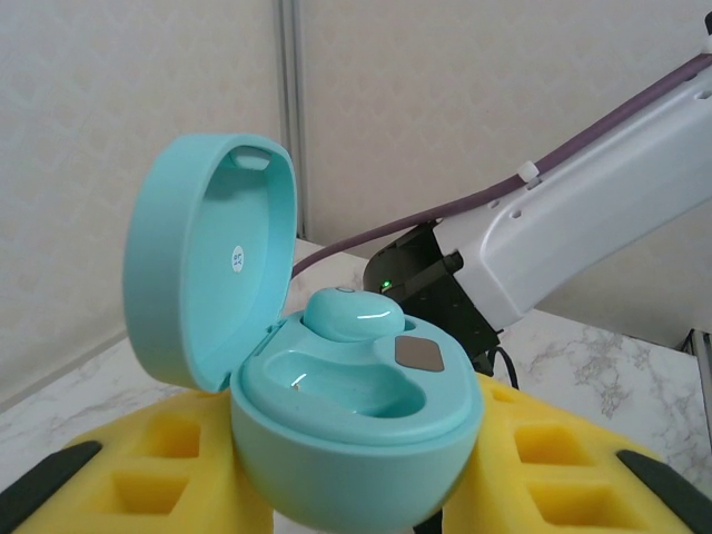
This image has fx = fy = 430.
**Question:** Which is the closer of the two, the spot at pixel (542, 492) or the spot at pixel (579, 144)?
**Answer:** the spot at pixel (542, 492)

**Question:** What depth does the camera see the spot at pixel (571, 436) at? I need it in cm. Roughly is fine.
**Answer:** 6 cm

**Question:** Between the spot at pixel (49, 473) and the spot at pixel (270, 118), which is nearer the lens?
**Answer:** the spot at pixel (49, 473)

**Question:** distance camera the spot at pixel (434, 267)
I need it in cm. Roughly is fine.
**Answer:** 23 cm

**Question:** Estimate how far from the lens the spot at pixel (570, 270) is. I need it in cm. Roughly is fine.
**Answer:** 22 cm

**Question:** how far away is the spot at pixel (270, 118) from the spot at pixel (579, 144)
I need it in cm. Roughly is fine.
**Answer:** 68 cm

